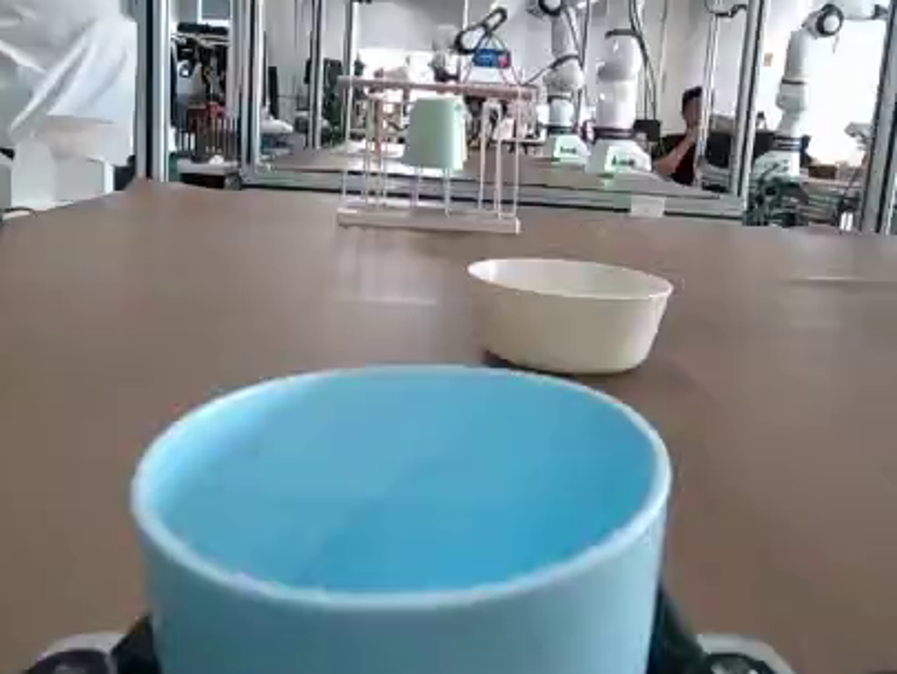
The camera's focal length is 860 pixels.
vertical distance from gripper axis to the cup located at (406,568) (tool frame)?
Up by 0.3 cm
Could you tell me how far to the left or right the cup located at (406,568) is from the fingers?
Left by 0.4 cm
